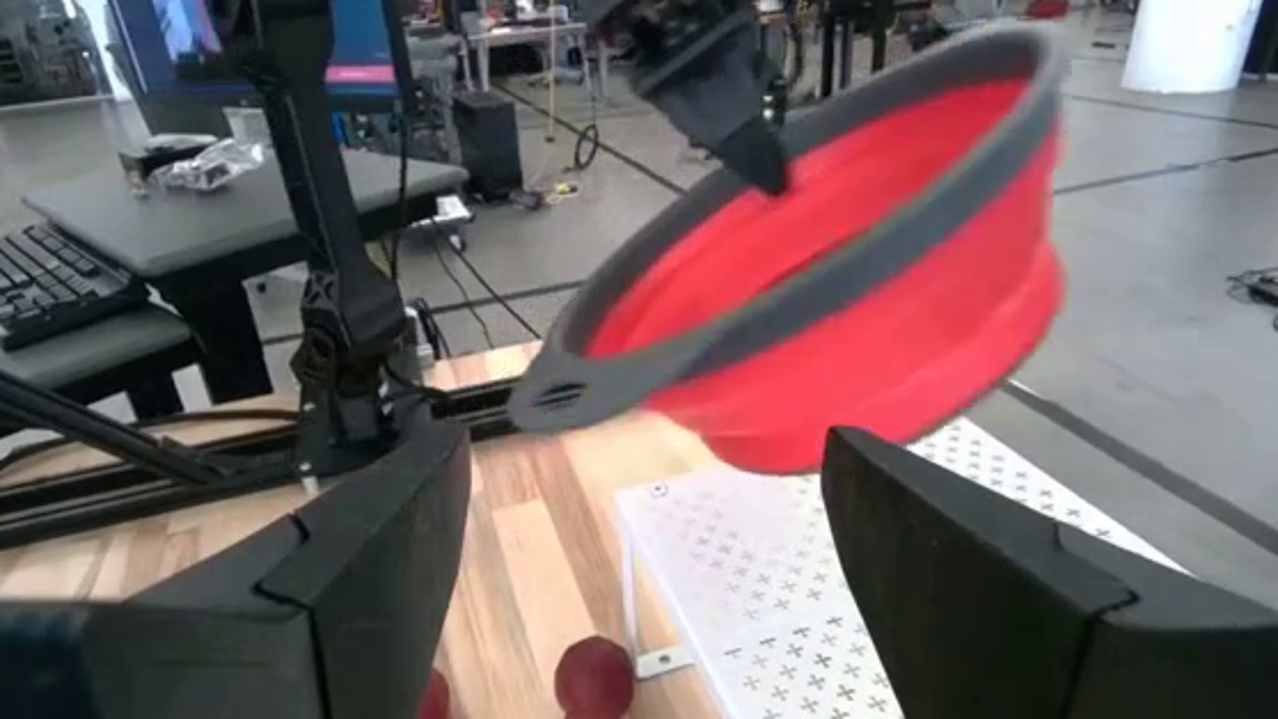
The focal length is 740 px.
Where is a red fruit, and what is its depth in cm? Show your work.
Pixel: (594, 667)
Edge pixels: (555, 685), (635, 685)
Size in pixels = 635 − 555 = 80 px
Real size ≈ 4.6 cm
Depth = focal length × real size / size in pixels = 740 × 4.6 / 80 = 42.5 cm
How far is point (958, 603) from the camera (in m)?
0.074
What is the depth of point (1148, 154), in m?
4.197
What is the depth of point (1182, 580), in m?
0.063
